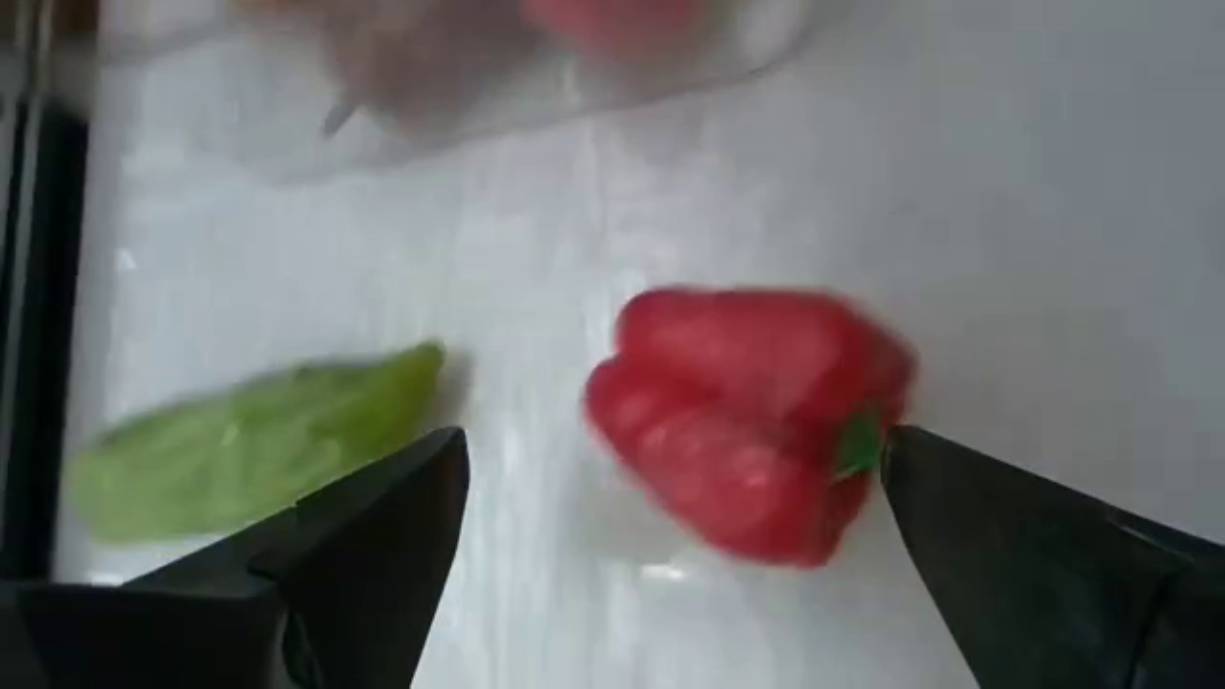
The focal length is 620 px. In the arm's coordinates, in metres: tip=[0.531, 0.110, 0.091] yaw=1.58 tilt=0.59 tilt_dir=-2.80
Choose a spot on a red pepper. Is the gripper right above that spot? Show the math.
Red pepper: at (747, 395)
Where the gripper would land: (691, 463)
Error right in the image ≈ 0.013 m
Error up in the image ≈ 0.014 m
Image right, in the arm's axes = (cos(yaw), sin(yaw)) = (cos(1.58), sin(1.58)) = (-0.009, 1.000)
Image up, in the arm's axes = (-sin(yaw), cos(yaw)) = (-1.000, -0.009)
Move = error right × image right + error up × image up = 0.013 × (-0.009, 1.000) + 0.014 × (-1.000, -0.009) = (-0.014, 0.013) m
Goal = tip + move = (0.531, 0.110) + (-0.014, 0.013) = (0.517, 0.123) m
Length of the move = √((-0.014)² + 0.013²) = 0.019 m
Lined up (within 0.02 m)? 0.019 < 0.02, so yes
